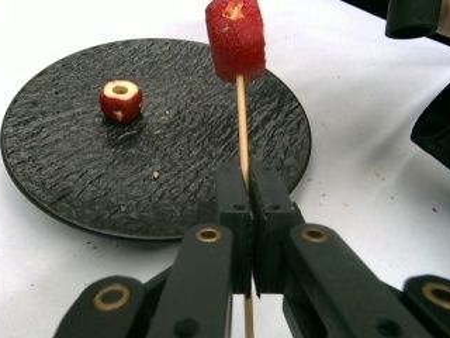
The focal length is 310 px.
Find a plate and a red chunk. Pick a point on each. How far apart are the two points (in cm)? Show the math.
Plate: at (118, 178), depth ~ 18.6 cm
Red chunk: at (234, 16), depth ~ 9.7 cm
Gap across the image ~ 8.4 cm
Depth gap = 18.6 - 9.7 = 8.9 cm
Total distance = sqrt(gap across the image**2 + depth gap**2) = sqrt(8.4**2 + 8.9**2) = 12.2 cm
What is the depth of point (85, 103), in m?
0.228
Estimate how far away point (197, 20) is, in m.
0.375
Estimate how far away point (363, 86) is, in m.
0.311
